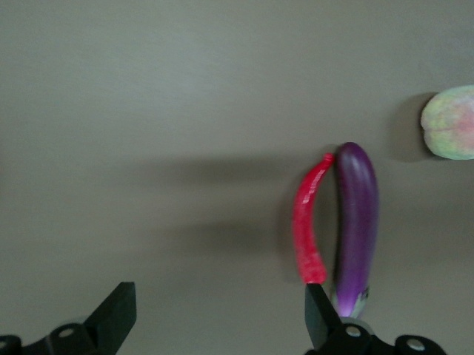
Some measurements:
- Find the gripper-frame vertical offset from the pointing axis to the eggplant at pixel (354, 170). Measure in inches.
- up: 2.4 in
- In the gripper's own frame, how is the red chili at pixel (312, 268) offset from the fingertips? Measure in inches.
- right: 3.7 in, down: 2.1 in and forward: 6.5 in
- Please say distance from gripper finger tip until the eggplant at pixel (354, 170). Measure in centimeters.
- 20.9 cm
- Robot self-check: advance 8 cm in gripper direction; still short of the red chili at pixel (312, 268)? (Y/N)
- Y
